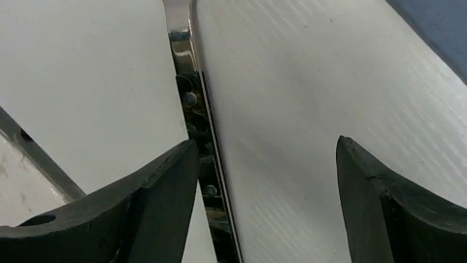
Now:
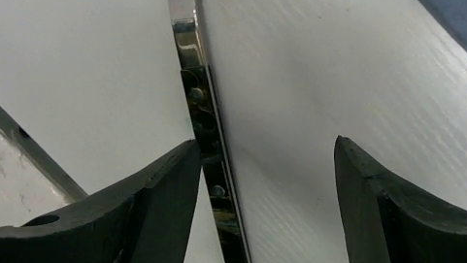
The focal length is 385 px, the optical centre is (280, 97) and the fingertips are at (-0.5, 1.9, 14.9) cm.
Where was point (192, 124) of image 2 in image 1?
[186, 127]
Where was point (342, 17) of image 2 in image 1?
[327, 27]
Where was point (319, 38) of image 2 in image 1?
[306, 46]
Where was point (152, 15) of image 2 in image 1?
[149, 23]
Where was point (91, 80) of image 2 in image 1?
[91, 85]
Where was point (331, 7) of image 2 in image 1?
[316, 17]
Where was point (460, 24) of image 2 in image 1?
[435, 34]
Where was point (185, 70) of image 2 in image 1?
[180, 76]
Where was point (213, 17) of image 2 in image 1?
[206, 26]
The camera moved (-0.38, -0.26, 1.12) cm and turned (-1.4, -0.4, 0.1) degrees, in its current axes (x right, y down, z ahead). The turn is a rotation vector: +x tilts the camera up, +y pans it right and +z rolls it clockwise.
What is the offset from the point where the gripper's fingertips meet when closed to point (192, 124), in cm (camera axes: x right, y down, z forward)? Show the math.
In image 1: (186, 127)
Lens distortion: small
Corrected for the turn = (186, 127) rotated by (1.4, 0.4, -0.1) degrees = (189, 118)
Disparity in y = 118 − 124 = -6 px, too small to triangulate
Estimated depth ≈ 18.1 cm
Right of the camera = (x − centre x) × depth / focal length = (192 − 280) × 18.1 / 385 = -4.1 cm
Down from the camera = (y − centre y) × depth / focal length = (124 − 97) × 18.1 / 385 = 1.3 cm
Offset = (right, down, depth) − fingertips = (-4.1, 1.3, 18.1) − (-0.5, 1.9, 14.9) = (-3.6, -0.6, 3.2) cm
Between the fingers? no
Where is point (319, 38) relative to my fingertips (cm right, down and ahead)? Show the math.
In image 1: (306, 46)
Lens distortion: small, but there's too little parallax to triangulate reliably
Estimated depth ≈ 15.9 cm
Right of the camera = (x − centre x) × depth / focal length = (319 − 280) × 15.9 / 385 = 1.6 cm
Down from the camera = (y − centre y) × depth / focal length = (38 − 97) × 15.9 / 385 = -2.4 cm
Offset = (right, down, depth) − fingertips = (1.6, -2.4, 15.9) − (-0.5, 1.9, 14.9) = (2.1, -4.3, 1.0) cm
Between the fingers? no
